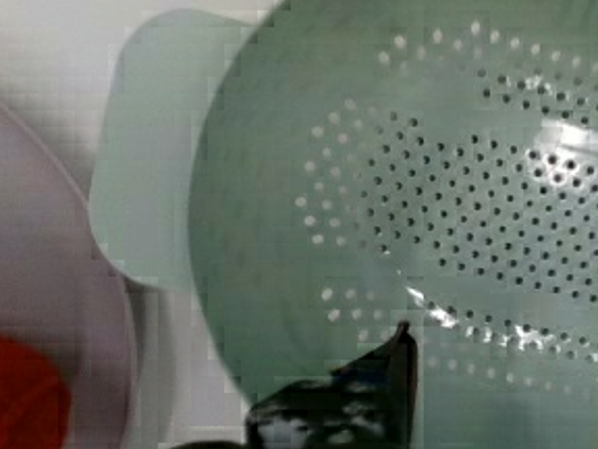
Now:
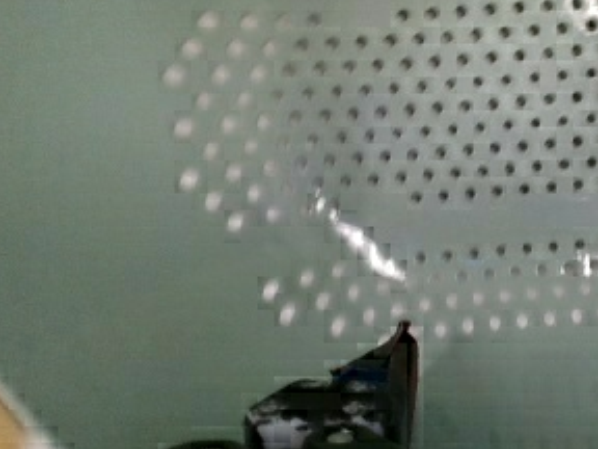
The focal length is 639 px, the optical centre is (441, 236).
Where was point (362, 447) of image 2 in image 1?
on the gripper
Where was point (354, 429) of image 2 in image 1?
on the gripper
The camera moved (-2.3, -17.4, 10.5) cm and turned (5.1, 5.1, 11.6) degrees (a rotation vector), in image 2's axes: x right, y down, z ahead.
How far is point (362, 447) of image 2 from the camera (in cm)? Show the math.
Same point in image 1: it moves with the camera, so can't triangulate
Depth by eye ≈ 9.9 cm
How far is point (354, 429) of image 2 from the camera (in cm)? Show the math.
Same point in image 1: it moves with the camera, so can't triangulate
Depth by eye ≈ 10.4 cm
